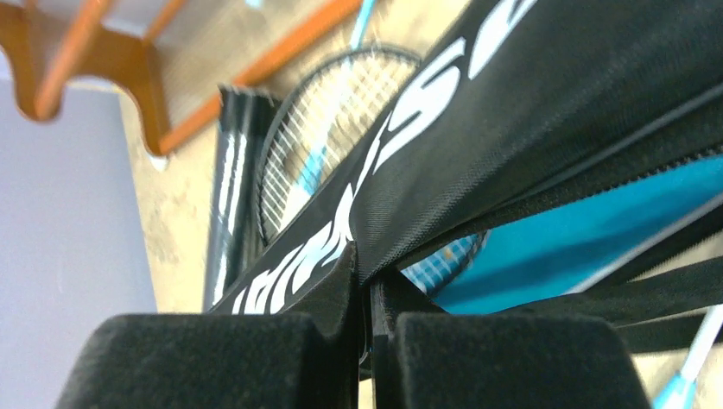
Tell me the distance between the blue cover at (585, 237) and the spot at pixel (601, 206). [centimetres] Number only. 2.1
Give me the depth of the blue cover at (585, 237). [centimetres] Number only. 22.6
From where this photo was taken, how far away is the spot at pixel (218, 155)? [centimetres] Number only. 38.0
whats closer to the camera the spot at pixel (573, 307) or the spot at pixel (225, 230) spot at pixel (573, 307)
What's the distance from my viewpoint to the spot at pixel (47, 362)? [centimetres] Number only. 57.5
